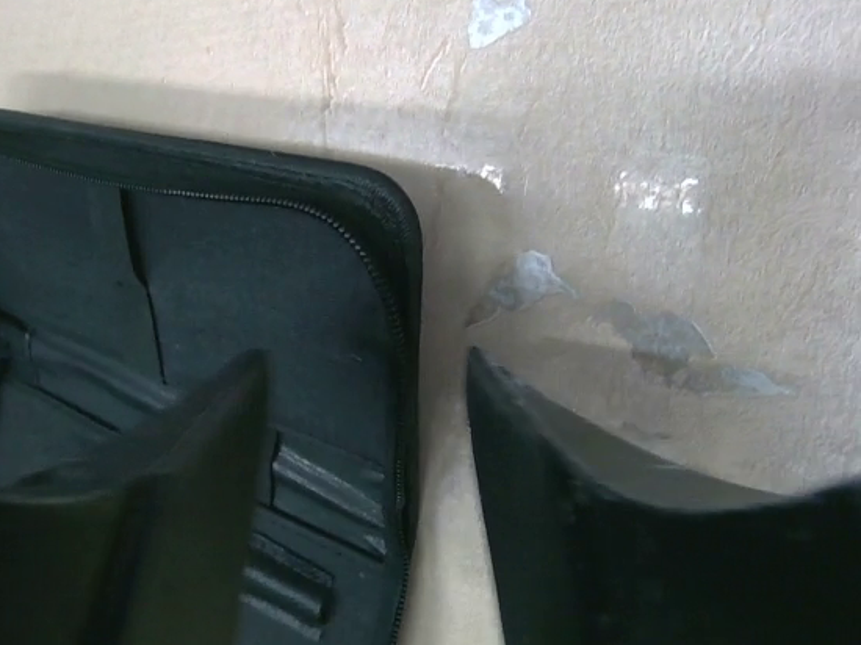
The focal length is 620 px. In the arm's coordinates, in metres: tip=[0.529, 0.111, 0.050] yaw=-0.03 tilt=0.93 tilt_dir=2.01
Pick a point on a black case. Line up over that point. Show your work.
Black case: at (126, 260)
Going straight down, the gripper lands at: (392, 352)
Gap right in the image ≈ -0.099 m
Gap up in the image ≈ 0.023 m
Image right, in the arm's axes = (cos(yaw), sin(yaw)) = (cos(-0.03), sin(-0.03)) = (1.000, -0.030)
Image up, in the arm's axes = (-sin(yaw), cos(yaw)) = (0.030, 1.000)
Move = gap right * image right + gap up * image up = -0.099 * (1.000, -0.030) + 0.023 * (0.030, 1.000) = (-0.098, 0.026) m
New position = tip + move = (0.529, 0.111) + (-0.098, 0.026) = (0.431, 0.137) m
Distance to move = sqrt((-0.098)^2 + 0.026^2) = 0.101 m
Lined up to begin with (within 0.02 m)? 0.101 >= 0.02, so no
